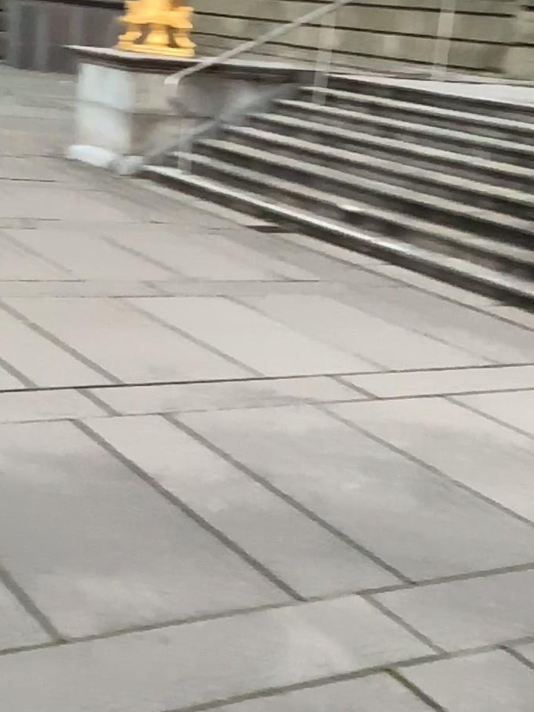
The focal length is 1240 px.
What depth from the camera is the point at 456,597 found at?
11.8ft

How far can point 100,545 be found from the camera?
366 centimetres

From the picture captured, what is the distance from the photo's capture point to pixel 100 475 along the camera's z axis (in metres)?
4.22

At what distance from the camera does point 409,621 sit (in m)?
3.40

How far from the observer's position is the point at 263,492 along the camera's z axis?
4.24 metres

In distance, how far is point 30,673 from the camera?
2884mm

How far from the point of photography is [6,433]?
4.49m
